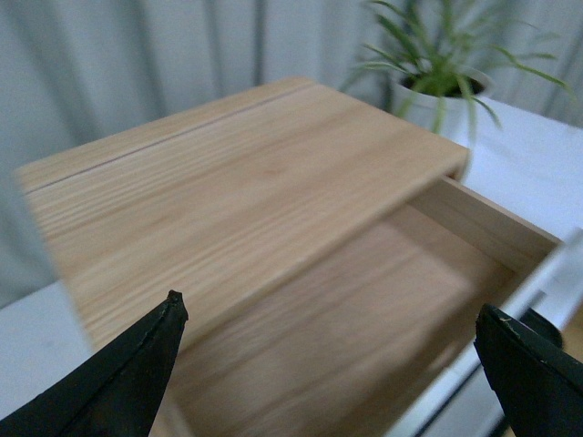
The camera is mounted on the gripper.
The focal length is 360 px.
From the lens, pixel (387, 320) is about 308 mm away.
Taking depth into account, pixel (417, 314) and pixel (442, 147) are 160 mm apart.
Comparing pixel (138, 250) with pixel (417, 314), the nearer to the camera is pixel (138, 250).
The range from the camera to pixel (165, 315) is 88 mm.
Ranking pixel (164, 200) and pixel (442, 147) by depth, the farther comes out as pixel (442, 147).
